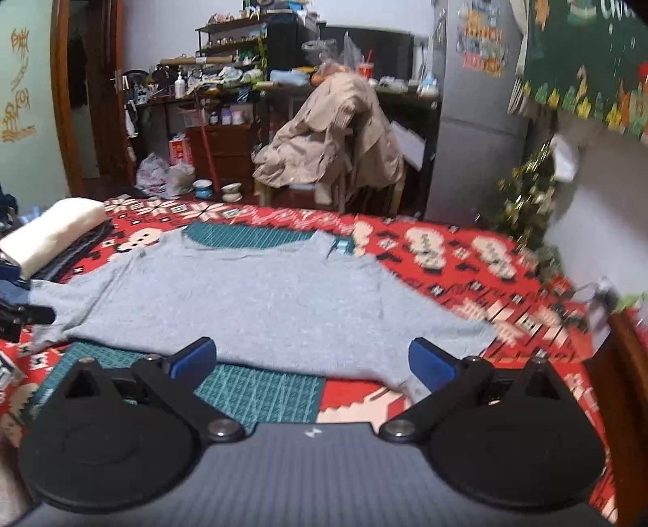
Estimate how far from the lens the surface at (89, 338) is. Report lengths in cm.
28.3 cm.
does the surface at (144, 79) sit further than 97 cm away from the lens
Yes.
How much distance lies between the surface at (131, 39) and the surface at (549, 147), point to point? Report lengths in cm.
312.8 cm.
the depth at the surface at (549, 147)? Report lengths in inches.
36.1 in.
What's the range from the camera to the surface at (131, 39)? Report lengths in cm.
171.9 cm.
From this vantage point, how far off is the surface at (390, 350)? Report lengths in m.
0.290 m.
